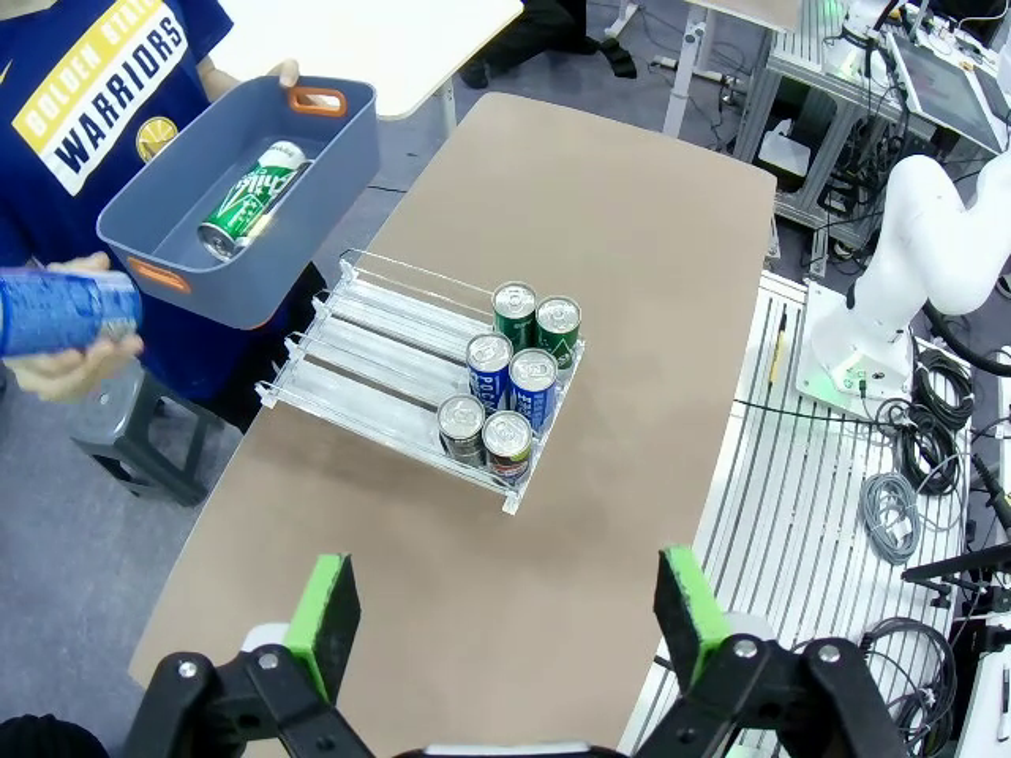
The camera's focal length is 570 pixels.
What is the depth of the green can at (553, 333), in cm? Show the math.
Physical size ≈ 4.4 cm
Edges: (537, 333), (577, 333)
Size in pixels = 577 - 537 = 40 px
Distance from the camera = focal length × physical size / size in pixels = 570 × 4.4 / 40 = 62.7 cm
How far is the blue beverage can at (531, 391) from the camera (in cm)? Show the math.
Physical size ≈ 4.5 cm
Edges: (512, 391), (555, 391)
Size in pixels = 555 - 512 = 43 px
Distance from the camera = focal length × physical size / size in pixels = 570 × 4.5 / 43 = 59.7 cm
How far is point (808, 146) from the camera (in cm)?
189.6
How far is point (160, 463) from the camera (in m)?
1.390
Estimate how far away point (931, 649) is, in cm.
66.9
